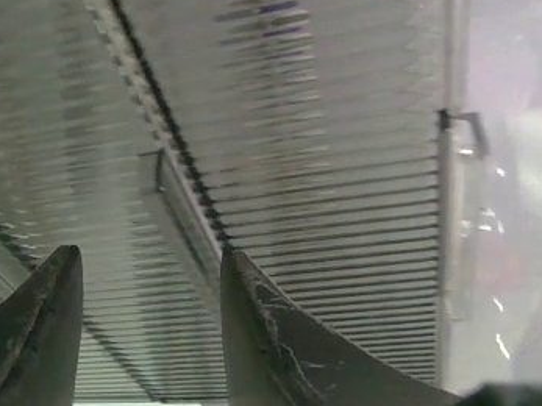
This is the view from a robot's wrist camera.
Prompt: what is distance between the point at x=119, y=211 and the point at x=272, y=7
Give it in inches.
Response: Approx. 2.5 inches

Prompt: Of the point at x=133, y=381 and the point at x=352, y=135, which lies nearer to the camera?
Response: The point at x=352, y=135

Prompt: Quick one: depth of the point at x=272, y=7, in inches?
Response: Approx. 3.9 inches

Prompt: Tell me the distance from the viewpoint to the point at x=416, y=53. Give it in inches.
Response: Approx. 4.4 inches

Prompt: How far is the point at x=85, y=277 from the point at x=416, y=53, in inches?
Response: Approx. 4.1 inches

